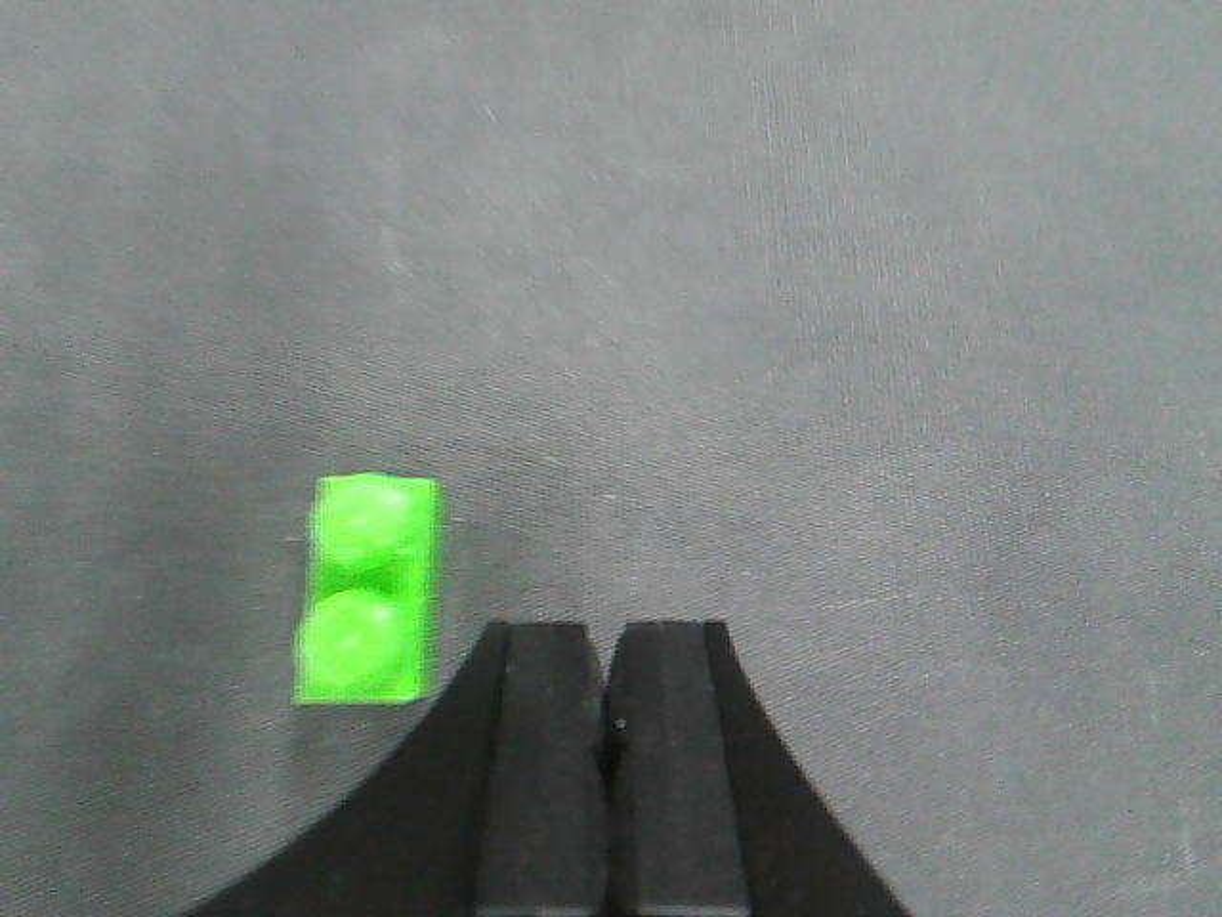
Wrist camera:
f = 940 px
**For a two-finger grasp, how wide is the bright green block?**
roughly 3.4 centimetres

**If I'm looking through this camera, how far away is the bright green block?**
26.2 centimetres.

**I'm curious how long the bright green block is.**
About 6.2 centimetres, I think.

